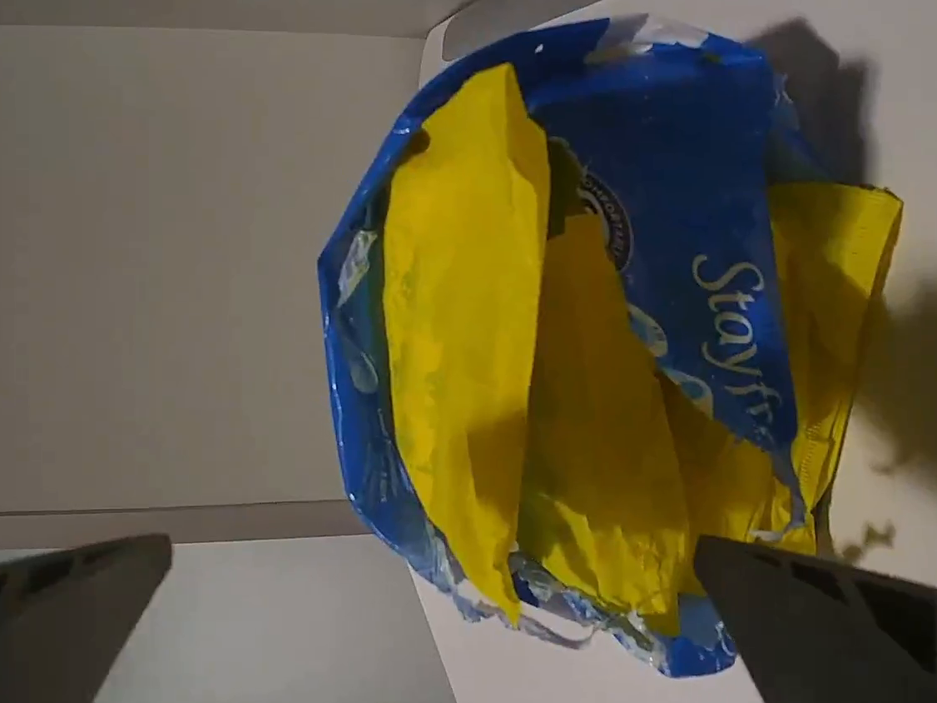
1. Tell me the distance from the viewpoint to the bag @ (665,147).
17.6 centimetres.
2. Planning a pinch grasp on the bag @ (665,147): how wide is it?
12.7 centimetres.
